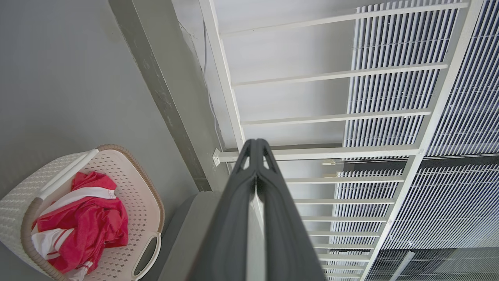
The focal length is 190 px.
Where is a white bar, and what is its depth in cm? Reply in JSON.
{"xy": [435, 65], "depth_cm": 62.3}
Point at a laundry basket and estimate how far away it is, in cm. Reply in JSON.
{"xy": [108, 160], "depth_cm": 41.3}
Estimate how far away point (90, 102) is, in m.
0.462
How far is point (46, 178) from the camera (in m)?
0.276
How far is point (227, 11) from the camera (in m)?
0.807
